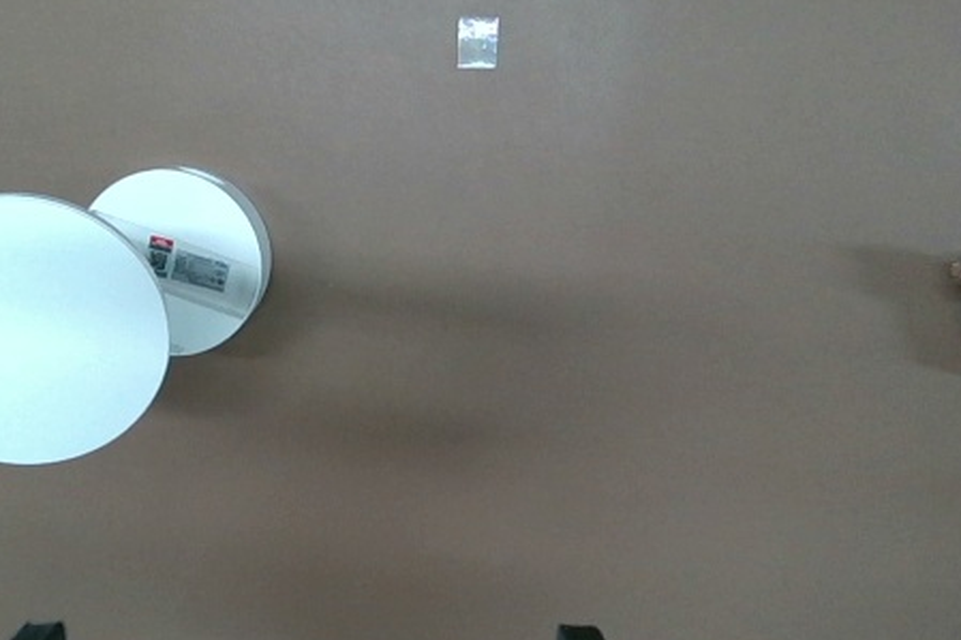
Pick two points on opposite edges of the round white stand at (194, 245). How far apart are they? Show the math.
Physical size: about 11.0 cm
Edge pixels: (152, 170), (239, 327)
Apparent size = sqrt((239 - 152)^2 + (327 - 170)^2) = 179 px
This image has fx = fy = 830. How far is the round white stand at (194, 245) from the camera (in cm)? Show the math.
Distance from the camera = focal length * physical size / apparent size = 830 * 11.0 / 179 = 51.0 cm
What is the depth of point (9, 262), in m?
0.33
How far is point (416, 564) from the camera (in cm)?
59.2
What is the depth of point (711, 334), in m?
0.54
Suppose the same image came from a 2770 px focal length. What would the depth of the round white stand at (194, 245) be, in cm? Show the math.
Distance from the camera = focal length * physical size / apparent size = 2770 * 11.0 / 179 = 170.2 cm
